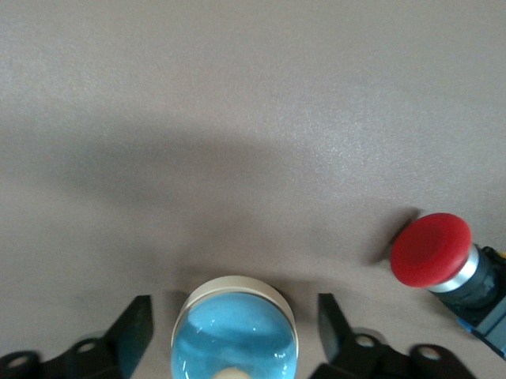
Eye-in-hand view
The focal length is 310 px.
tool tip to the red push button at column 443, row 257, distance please 10.2 centimeters
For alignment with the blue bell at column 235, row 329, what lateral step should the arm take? 0.2 centimeters to the right
